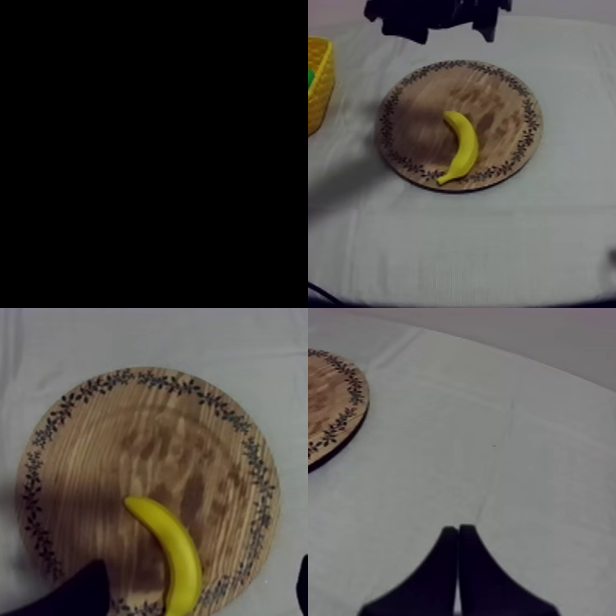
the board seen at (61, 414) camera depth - 16.3 inches
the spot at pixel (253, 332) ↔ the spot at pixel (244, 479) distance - 9.4 inches
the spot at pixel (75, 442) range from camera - 16.1 inches
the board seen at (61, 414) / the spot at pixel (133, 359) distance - 5.1 inches
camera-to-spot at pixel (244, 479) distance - 14.7 inches
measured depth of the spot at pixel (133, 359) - 17.5 inches
